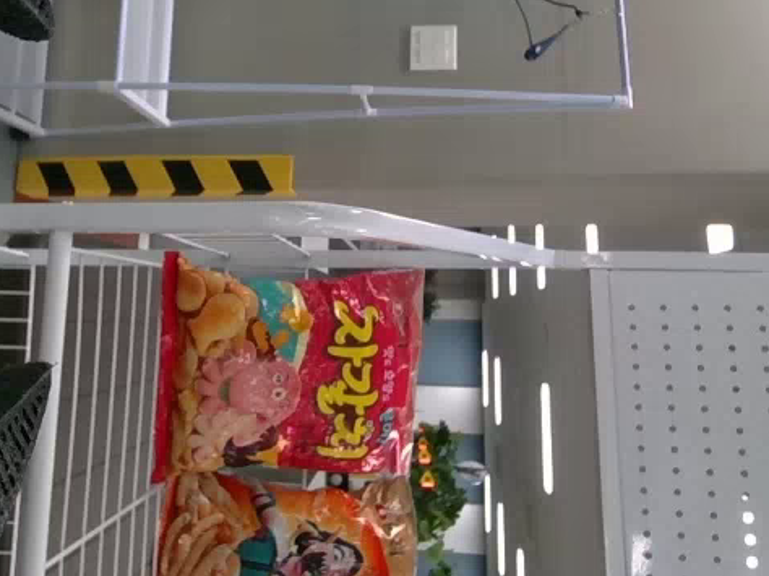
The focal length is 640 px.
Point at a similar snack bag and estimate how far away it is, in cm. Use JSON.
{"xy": [287, 375], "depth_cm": 48.1}
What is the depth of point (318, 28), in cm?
173.8
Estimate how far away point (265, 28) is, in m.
1.769
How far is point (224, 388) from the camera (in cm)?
46.9
